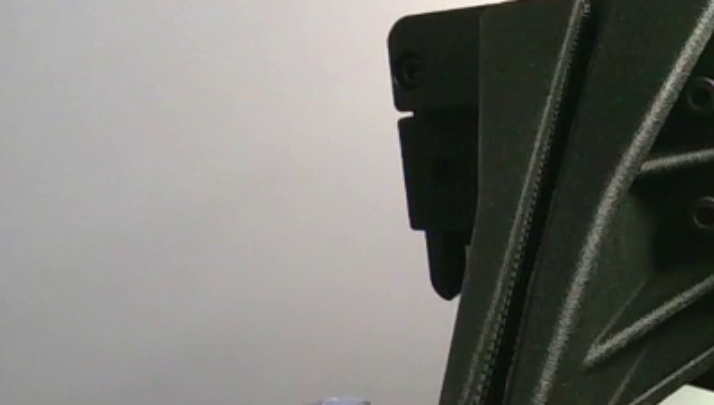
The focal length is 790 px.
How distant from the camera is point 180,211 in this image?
814 mm

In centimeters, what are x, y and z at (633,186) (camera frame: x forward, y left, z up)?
(10.9, -4.0, 0.2)

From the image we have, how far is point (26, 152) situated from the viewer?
853 mm

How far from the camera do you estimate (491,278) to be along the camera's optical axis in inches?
3.95

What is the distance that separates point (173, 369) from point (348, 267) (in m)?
0.203

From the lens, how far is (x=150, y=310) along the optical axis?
2.679 ft

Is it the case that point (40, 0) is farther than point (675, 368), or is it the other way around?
point (40, 0)

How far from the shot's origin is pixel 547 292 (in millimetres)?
96

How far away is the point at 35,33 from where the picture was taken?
0.857m

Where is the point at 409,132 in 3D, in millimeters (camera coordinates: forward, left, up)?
(171, -12, 15)

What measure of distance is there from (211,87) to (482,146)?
720 mm

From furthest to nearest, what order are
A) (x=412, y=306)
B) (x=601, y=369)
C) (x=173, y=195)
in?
(x=173, y=195) → (x=412, y=306) → (x=601, y=369)

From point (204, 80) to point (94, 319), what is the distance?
263 millimetres

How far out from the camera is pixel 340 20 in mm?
786

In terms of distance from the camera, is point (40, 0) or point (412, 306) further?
point (40, 0)

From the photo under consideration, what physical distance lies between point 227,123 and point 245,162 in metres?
0.043

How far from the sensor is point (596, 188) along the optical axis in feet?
0.334

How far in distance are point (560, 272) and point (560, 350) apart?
1.1 centimetres

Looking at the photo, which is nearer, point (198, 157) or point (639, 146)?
point (639, 146)

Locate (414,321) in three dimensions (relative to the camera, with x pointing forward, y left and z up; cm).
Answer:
(75.8, -5.8, -11.5)

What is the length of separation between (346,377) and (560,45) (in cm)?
68.0

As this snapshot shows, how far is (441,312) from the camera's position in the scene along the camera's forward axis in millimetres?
753

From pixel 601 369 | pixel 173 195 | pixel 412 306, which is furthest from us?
pixel 173 195
